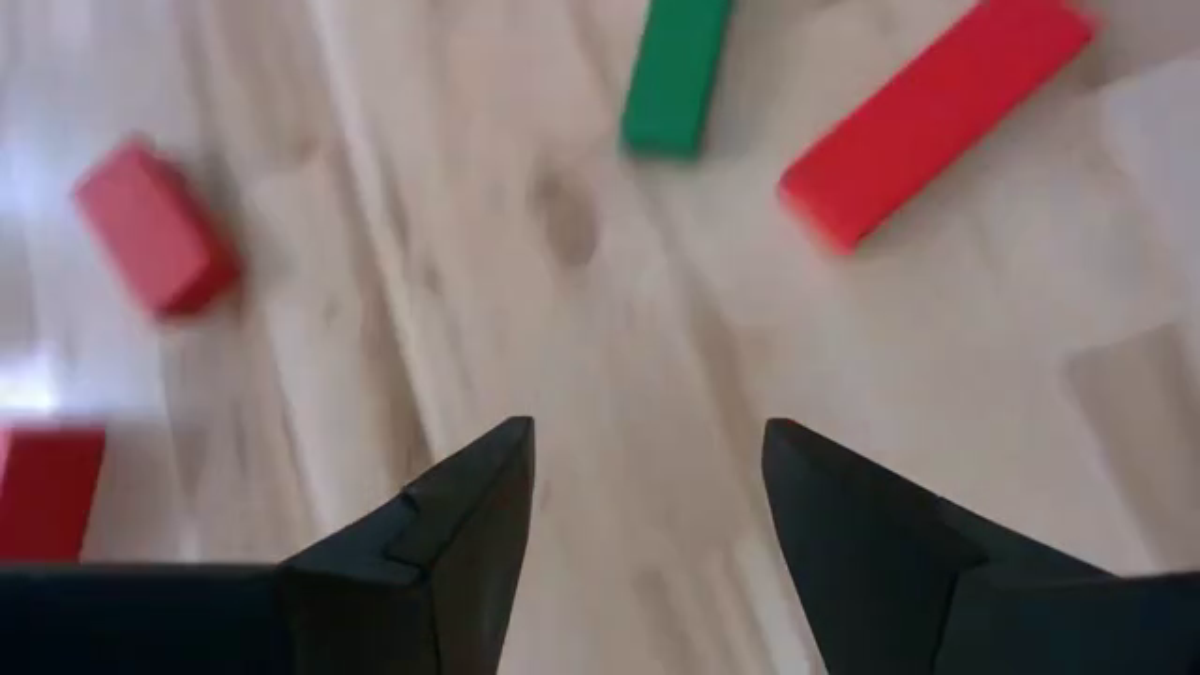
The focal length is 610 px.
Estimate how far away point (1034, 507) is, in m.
0.160
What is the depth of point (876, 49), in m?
0.183
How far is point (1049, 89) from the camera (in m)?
0.174
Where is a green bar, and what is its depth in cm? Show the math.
Position in the image: (664, 115)
Opposite edges: (635, 67), (712, 84)
Apparent span = sqrt((712 - 635)^2 + (84 - 67)^2) = 79 px
Real span ≈ 2.3 cm
Depth = focal length * real span / apparent span = 610 * 2.3 / 79 = 17.8 cm
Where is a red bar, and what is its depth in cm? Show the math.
Position in the image: (1015, 40)
Opposite edges: (902, 71), (966, 145)
Apparent span = sqrt((966 - 902)^2 + (145 - 71)^2) = 98 px
Real span ≈ 2.7 cm
Depth = focal length * real span / apparent span = 610 * 2.7 / 98 = 16.8 cm
